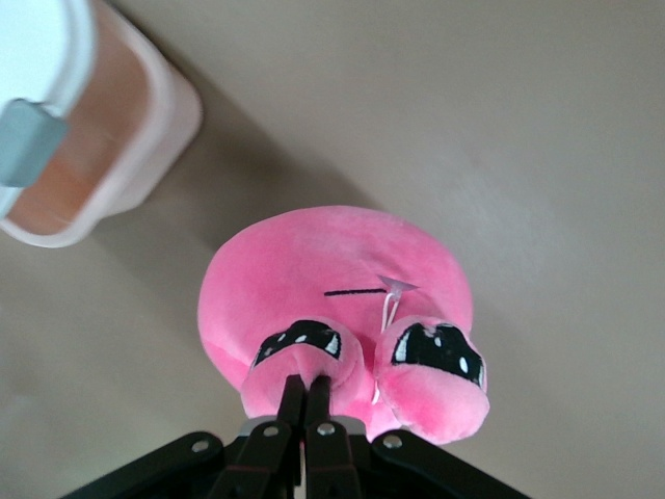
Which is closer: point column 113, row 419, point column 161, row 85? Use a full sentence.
Between point column 113, row 419 and point column 161, row 85, the one closer to the camera is point column 161, row 85.

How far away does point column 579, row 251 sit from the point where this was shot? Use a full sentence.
Relative to the camera, point column 579, row 251 sits at a depth of 47.8 cm.

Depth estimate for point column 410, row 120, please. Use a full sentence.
As far as I can tell, point column 410, row 120 is 47.0 cm from the camera.

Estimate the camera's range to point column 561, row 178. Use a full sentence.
The distance between the lens and point column 561, row 178 is 46.4 cm.

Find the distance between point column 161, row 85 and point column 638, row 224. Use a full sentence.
Measured in 3D, the distance from point column 161, row 85 to point column 638, row 224 is 53.2 cm.

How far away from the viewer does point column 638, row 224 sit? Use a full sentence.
The camera depth at point column 638, row 224 is 46.4 cm.

